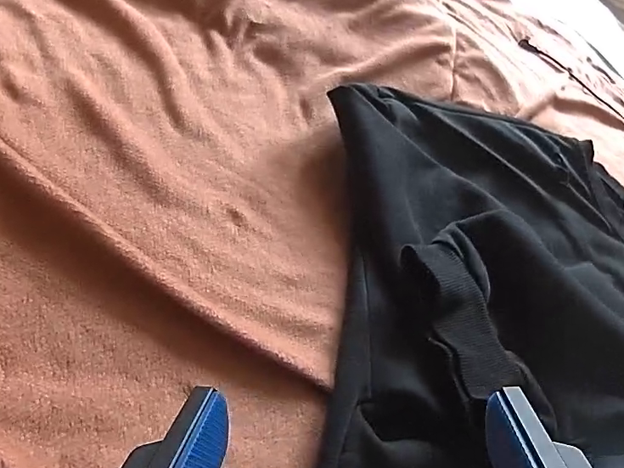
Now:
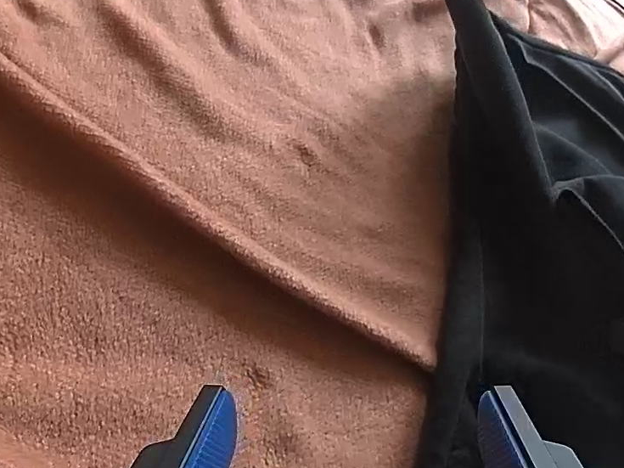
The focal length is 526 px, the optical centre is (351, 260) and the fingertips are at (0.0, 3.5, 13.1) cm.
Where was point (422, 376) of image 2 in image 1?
[323, 396]
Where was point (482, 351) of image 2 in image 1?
[369, 377]
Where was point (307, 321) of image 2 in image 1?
[231, 351]
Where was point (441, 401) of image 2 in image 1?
[335, 415]
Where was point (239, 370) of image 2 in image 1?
[177, 387]
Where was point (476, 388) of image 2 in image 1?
[366, 404]
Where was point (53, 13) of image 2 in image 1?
[31, 93]
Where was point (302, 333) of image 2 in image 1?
[227, 360]
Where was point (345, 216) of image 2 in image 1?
[267, 267]
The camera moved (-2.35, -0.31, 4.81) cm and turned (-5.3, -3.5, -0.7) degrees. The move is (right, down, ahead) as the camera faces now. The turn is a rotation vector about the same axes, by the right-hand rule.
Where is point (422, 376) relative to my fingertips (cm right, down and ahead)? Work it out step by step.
Match in image 1: (323, 396)
Lens distortion: small
With the camera's turn undone = (323, 396) rotated by (5.3, 3.5, 0.7) degrees = (354, 345)
Parallax in x = 354 - 422 = -68 px
Pixels from centre = 354 - 351 = 3 px
Depth = (focal length × move right - pixels from centre × move ahead) / parallax = (526 × (-2.35) - 3 × 4.81) / (-68) = (-1236.1 - 14.43) / (-68) = -1250.53 / (-68) = 18.4 cm
Right of the camera = (x - centre x) × depth / focal length = (422 - 351) × 18.4 / 526 = 2.5 cm
Down from the camera = (y - centre y) × depth / focal length = (376 - 260) × 18.4 / 526 = 4.1 cm
From the fingertips = (right, down, depth) - fingertips = (2.5, 4.1, 18.4) - (0.0, 3.5, 13.1) = (2.5, 0.6, 5.3) cm
Would closing now pinch that exact spot? no
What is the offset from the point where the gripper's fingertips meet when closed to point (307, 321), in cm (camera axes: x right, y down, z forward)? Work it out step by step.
Match in image 1: (231, 351)
Lens distortion: too large to triangulate
Depth by eye ≈ 18.1 cm
Right of the camera = (x - centre x) × depth / focal length = (307 - 351) × 18.1 / 526 = -1.5 cm
Down from the camera = (y - centre y) × depth / focal length = (321 - 260) × 18.1 / 526 = 2.1 cm
From the fingertips = (right, down, depth) - fingertips = (-1.5, 2.1, 18.1) - (0.0, 3.5, 13.1) = (-1.5, -1.4, 5.0) cm
Would closing now pinch that exact spot? no
